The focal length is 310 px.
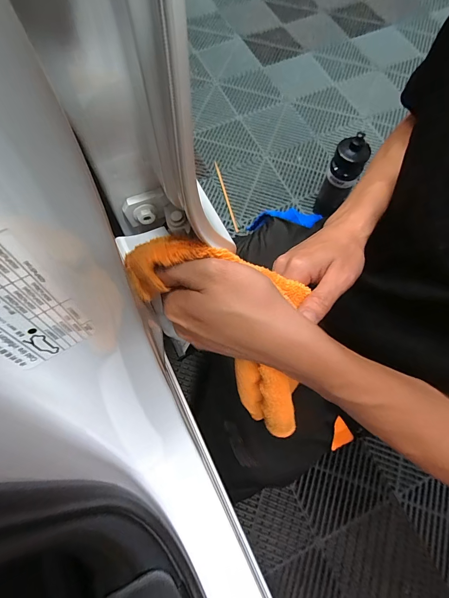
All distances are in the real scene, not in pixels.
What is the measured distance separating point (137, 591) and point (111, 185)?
1.161 feet

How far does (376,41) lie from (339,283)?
5.100 ft

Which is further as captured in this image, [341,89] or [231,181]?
[341,89]

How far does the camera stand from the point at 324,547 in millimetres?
668

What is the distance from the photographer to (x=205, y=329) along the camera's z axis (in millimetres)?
236

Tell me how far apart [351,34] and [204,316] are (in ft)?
5.441

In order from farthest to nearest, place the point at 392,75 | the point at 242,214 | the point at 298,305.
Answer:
the point at 392,75
the point at 242,214
the point at 298,305

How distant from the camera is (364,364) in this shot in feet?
0.771

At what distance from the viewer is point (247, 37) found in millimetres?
1277

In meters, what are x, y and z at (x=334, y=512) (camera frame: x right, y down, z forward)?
(0.243, 0.471, 0.688)

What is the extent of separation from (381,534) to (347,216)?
71.0cm

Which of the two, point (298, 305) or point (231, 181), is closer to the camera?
point (298, 305)

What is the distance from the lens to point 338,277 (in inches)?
11.69

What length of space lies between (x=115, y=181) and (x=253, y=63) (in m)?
1.298

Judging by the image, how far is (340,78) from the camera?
3.900 ft

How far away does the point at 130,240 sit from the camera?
0.267 metres

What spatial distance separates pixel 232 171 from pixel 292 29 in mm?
815

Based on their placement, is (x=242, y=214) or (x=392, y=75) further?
(x=392, y=75)

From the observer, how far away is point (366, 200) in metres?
0.352

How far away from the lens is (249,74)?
1184mm

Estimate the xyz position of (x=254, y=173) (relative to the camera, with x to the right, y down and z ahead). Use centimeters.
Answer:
(10.0, -41.2, 102.3)

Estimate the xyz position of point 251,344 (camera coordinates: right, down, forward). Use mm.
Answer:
(20, 33, 227)

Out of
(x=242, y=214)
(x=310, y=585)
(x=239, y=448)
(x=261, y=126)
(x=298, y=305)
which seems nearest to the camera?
(x=298, y=305)
